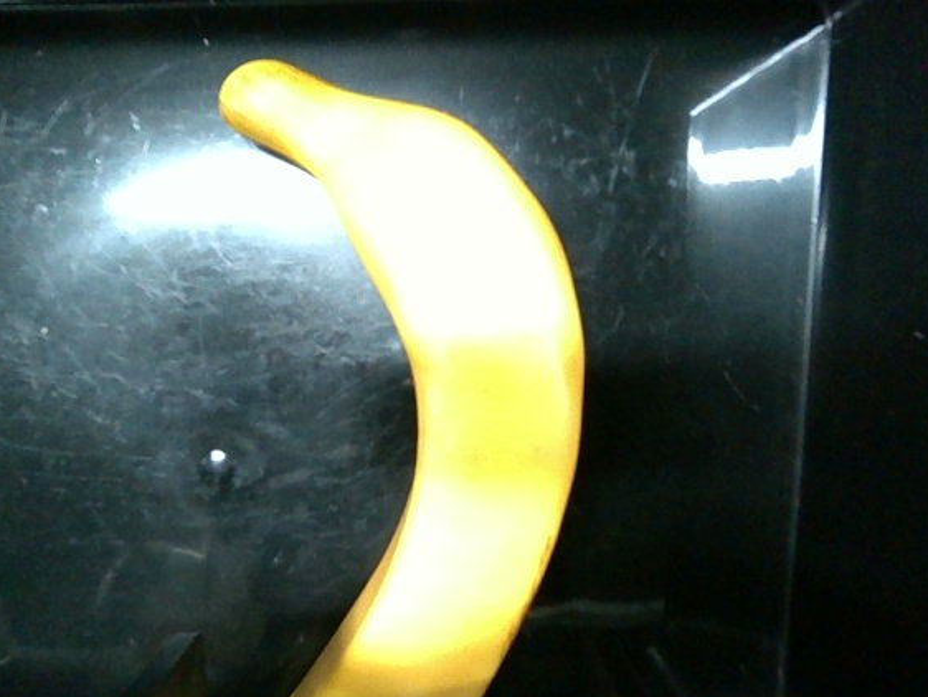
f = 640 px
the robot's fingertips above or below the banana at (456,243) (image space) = below
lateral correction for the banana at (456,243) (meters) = 0.014 right
